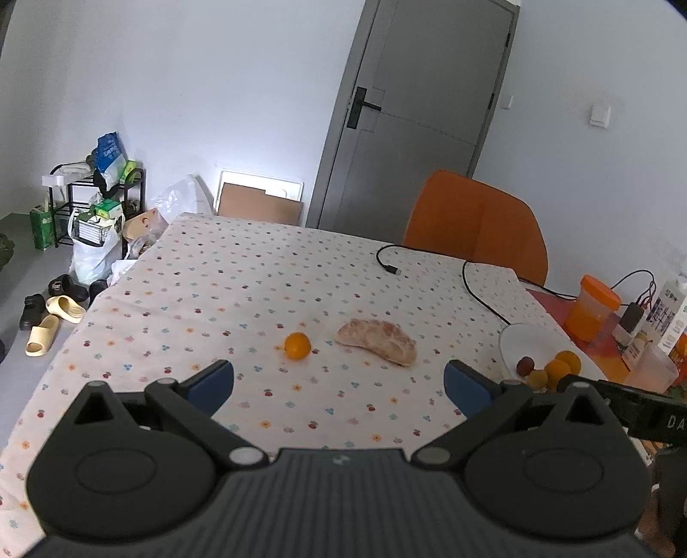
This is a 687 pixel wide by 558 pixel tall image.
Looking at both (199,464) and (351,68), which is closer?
(199,464)

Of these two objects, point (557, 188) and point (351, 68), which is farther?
point (351, 68)

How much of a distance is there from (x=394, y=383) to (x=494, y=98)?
1912 mm

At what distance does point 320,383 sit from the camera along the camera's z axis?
27.9 centimetres

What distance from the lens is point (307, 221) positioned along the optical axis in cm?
181.9

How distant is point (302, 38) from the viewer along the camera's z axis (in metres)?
1.282

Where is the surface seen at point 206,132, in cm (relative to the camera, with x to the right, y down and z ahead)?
(-73.2, -84.1, 148.3)

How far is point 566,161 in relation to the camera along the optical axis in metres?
1.026

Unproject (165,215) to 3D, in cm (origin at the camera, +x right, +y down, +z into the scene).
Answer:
(-90.0, -36.6, 143.6)

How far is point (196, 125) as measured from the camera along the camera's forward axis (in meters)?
1.452

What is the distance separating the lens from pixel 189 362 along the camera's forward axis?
256 millimetres

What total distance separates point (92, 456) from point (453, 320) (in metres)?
0.439

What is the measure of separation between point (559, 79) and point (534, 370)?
4.886ft

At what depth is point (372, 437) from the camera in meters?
0.241

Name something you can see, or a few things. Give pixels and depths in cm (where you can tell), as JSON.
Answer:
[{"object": "orange chair", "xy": [477, 223], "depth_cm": 84.2}, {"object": "orange-lidded jar", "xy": [592, 307], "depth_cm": 47.4}, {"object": "black cable", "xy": [489, 308]}, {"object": "white plate", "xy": [515, 338], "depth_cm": 37.2}, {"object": "small orange", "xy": [296, 345], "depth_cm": 29.0}, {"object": "milk carton", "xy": [670, 313]}]

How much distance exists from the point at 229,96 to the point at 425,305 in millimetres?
1580

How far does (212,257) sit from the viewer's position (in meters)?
0.414

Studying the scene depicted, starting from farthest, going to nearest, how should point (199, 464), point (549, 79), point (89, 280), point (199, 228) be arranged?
point (89, 280)
point (549, 79)
point (199, 228)
point (199, 464)
